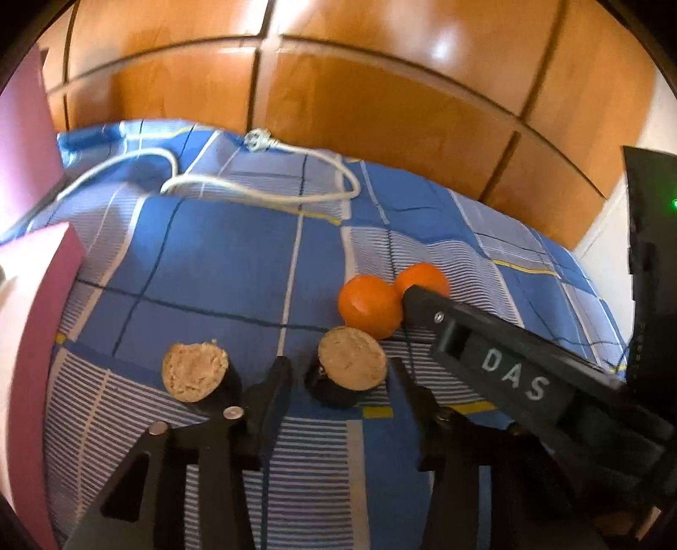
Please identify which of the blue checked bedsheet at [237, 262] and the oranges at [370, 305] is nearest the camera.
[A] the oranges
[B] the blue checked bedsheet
[A] the oranges
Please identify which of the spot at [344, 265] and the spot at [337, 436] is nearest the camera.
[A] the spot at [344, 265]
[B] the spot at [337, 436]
[B] the spot at [337, 436]
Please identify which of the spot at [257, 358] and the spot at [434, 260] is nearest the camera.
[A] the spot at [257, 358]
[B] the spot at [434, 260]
[A] the spot at [257, 358]
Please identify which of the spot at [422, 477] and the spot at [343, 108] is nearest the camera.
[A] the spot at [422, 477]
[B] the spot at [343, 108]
[A] the spot at [422, 477]
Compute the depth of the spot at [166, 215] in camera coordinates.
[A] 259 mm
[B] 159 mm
[B] 159 mm
